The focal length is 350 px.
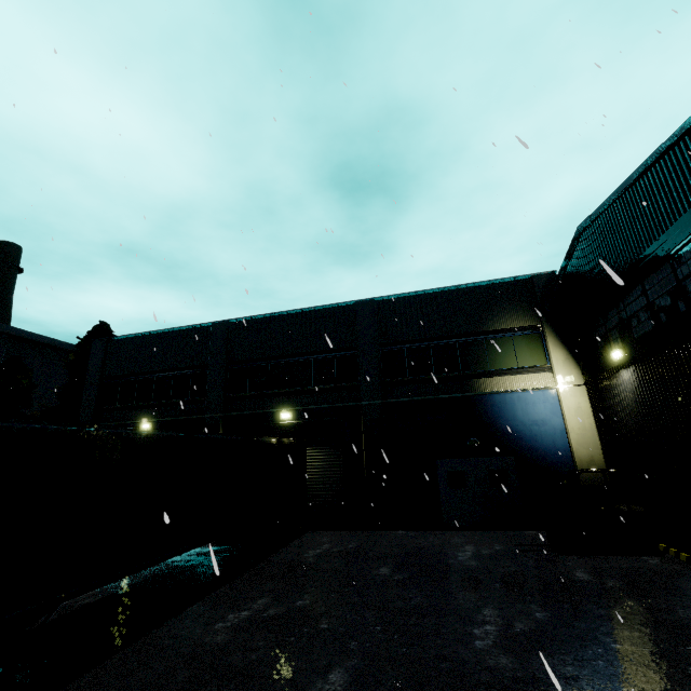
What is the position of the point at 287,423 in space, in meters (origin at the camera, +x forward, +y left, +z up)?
(16.69, 2.79, -3.78)

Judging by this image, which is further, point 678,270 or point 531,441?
point 531,441

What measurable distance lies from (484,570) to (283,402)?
10.7m

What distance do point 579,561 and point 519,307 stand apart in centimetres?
968

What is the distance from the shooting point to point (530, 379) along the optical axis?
46.8ft

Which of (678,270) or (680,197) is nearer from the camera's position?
(680,197)

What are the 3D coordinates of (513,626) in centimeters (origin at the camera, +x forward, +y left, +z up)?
(599, -291, -488)

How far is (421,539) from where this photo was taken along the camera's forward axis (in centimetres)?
1219

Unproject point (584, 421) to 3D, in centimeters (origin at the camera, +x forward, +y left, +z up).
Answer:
(1317, -912, -290)

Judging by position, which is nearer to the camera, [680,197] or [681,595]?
[681,595]

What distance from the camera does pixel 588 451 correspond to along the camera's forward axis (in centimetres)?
1287

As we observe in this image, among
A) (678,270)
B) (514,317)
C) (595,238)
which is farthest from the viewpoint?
(514,317)

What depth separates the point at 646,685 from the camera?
4.41m

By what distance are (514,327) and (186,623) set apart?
14.7 meters

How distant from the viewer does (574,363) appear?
13.8m

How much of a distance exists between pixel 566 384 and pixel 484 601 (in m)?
9.64

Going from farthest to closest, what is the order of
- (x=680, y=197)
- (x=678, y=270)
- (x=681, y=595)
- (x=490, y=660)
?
1. (x=678, y=270)
2. (x=680, y=197)
3. (x=681, y=595)
4. (x=490, y=660)

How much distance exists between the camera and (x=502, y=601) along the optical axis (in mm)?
6969

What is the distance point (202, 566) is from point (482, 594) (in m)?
7.87

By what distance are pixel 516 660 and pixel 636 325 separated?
9833mm

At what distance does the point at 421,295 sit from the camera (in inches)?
648

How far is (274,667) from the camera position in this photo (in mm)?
5156

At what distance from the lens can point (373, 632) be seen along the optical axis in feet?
19.8
